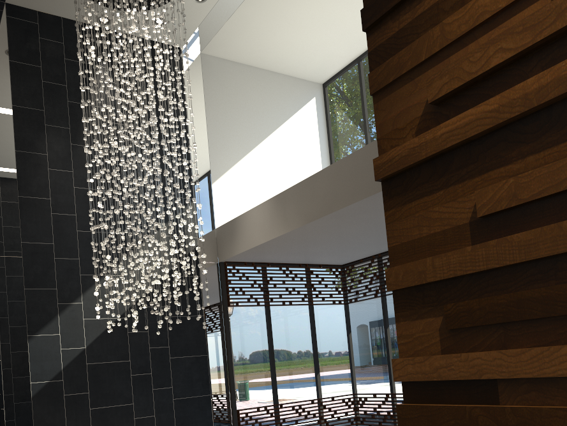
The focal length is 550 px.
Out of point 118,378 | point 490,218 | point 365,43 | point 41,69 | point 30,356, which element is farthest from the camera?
point 365,43

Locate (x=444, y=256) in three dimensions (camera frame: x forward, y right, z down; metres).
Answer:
(1.03, 0.30, 0.08)

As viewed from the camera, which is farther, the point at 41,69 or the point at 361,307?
the point at 361,307

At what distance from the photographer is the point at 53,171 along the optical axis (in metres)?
7.02

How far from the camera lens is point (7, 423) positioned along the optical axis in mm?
5822

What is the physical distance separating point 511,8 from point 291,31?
788 cm

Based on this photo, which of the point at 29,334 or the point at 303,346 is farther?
the point at 303,346

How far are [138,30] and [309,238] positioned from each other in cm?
310

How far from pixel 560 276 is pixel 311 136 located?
8.89 metres

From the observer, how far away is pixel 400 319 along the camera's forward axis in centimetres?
112

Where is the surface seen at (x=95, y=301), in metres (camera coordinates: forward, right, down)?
(6.82, -2.37, 1.09)

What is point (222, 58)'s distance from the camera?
9.03 m

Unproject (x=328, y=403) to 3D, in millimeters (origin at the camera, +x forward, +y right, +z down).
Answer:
(8383, 733, 2989)

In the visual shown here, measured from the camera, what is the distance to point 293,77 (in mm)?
9764

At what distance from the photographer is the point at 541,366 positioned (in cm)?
84

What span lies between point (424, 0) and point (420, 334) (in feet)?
2.09

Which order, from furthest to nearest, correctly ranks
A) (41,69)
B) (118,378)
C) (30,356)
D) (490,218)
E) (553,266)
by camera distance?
(41,69) → (118,378) → (30,356) → (490,218) → (553,266)

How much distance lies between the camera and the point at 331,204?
598cm

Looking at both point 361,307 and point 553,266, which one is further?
point 361,307

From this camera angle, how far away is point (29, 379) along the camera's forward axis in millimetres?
6098

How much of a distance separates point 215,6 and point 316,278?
4.06 meters

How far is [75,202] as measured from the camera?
7.05 metres

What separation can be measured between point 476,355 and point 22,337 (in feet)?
20.9
